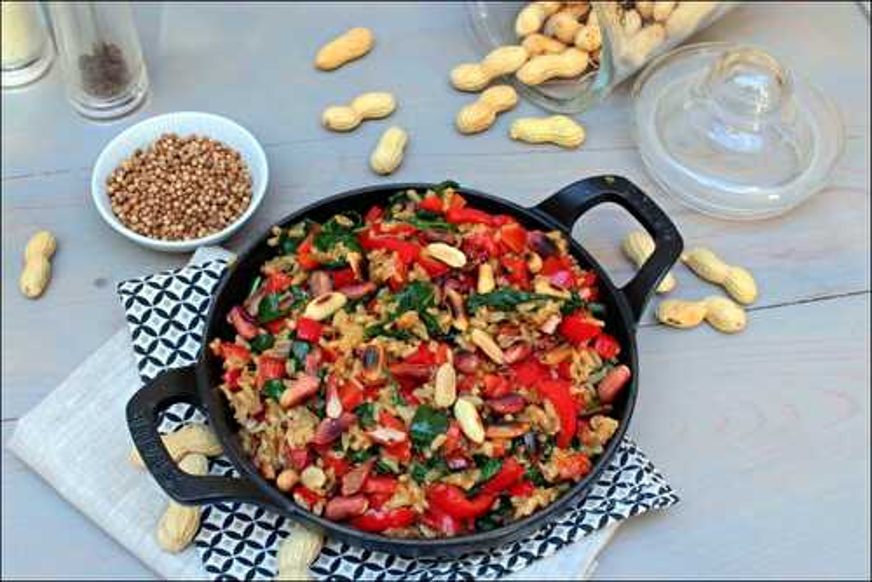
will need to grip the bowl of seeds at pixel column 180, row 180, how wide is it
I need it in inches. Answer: I'd estimate 3.6 inches.
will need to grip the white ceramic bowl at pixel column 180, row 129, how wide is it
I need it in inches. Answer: I'd estimate 3.6 inches.
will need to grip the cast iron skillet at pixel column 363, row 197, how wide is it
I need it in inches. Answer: I'd estimate 6.7 inches.
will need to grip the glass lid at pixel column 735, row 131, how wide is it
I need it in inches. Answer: I'd estimate 4.6 inches.
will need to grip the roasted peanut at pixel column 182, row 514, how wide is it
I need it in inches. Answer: I'd estimate 0.6 inches.
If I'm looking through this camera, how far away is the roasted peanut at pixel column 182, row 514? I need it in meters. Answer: Close to 0.831 meters.
